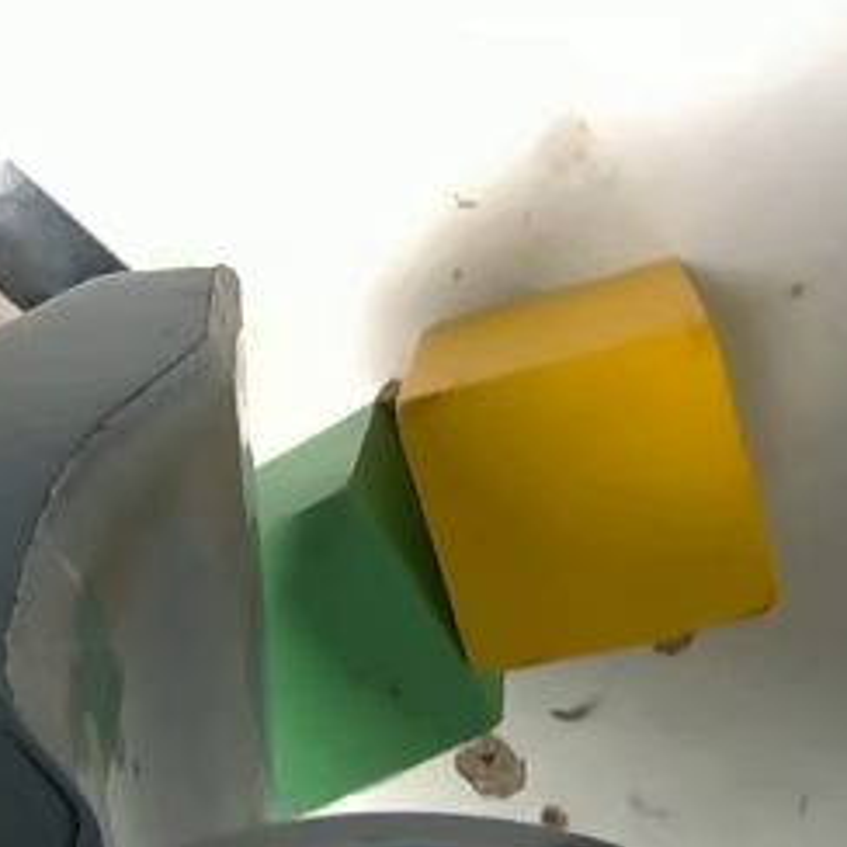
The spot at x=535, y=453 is 1.6 in above the work surface.
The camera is 8.1 in above the work surface.
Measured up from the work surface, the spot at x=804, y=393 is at 0.0 in.
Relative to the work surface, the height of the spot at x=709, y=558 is 1.6 in.
